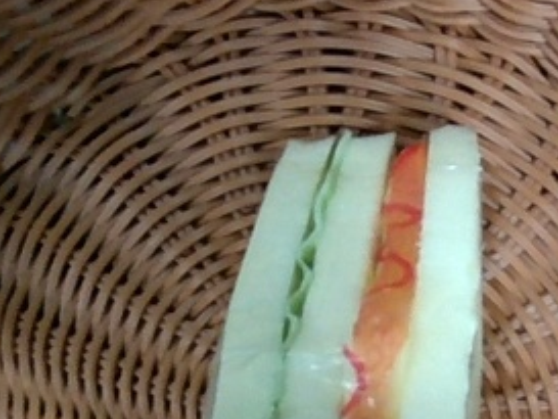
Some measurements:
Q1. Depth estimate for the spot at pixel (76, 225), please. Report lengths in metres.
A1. Depth: 0.225m.

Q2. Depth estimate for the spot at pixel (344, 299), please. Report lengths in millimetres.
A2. Depth: 148mm.

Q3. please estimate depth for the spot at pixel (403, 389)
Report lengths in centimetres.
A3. Roughly 13.7cm.

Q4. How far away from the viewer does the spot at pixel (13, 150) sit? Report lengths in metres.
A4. The spot at pixel (13, 150) sits about 0.223m away.

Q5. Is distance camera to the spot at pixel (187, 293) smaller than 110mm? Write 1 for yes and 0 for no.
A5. 0

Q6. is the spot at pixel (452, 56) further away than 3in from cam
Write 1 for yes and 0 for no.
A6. 1

